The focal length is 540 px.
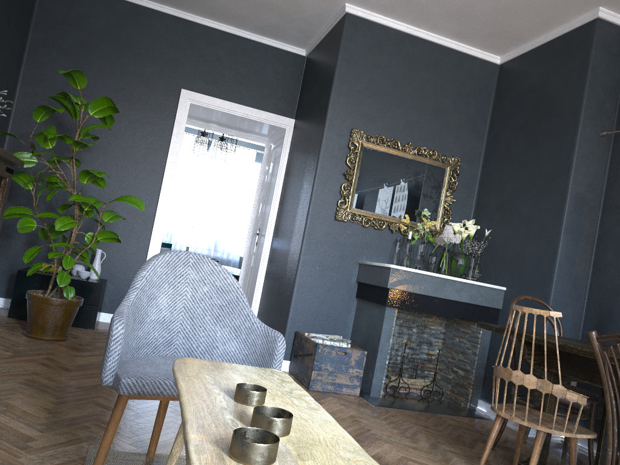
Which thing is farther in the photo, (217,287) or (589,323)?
(589,323)

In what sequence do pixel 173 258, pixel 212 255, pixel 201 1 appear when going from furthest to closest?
pixel 212 255 > pixel 201 1 > pixel 173 258

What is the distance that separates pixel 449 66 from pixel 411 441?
321 cm

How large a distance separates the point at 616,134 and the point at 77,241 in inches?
176

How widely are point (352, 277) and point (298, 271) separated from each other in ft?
1.55

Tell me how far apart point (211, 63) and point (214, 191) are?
4.64 m

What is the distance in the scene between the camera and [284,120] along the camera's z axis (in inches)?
212

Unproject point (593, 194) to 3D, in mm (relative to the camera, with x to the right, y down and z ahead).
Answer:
(1992, -331, 3779)

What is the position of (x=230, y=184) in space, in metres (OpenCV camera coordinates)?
(-1.46, -1.03, 9.82)

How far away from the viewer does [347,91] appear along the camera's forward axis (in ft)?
14.4

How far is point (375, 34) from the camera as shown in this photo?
447 cm

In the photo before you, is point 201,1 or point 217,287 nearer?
point 217,287

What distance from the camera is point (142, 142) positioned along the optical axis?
5021mm

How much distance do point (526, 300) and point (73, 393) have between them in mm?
3034

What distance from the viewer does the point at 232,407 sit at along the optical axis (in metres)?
1.04

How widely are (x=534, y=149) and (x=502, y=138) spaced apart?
457 millimetres

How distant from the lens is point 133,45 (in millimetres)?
4991

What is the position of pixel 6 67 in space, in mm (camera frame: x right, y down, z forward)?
(-2441, -1396, 4317)

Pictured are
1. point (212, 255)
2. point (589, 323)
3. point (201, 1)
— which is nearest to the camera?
point (589, 323)

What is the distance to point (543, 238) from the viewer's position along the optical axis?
152 inches

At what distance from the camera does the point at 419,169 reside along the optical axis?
15.0 ft

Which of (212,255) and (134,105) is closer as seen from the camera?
(134,105)

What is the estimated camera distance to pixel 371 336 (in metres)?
4.06
